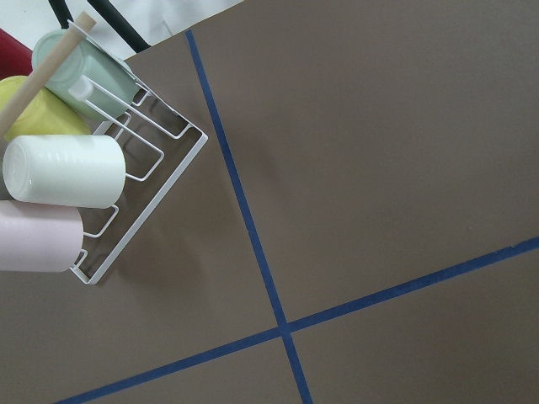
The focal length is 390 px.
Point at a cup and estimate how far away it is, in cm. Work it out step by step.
Location: (70, 170)
Endpoints: (62, 204), (65, 134)
Size in pixels = sqrt((65 - 62)^2 + (204 - 134)^2) = 70 px
Physical size: about 6.4 cm
Distance from the camera = focal length * physical size / size in pixels = 390 * 6.4 / 70 = 35.7 cm
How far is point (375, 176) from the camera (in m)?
0.413
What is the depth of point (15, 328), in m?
0.484
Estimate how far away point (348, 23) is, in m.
0.458
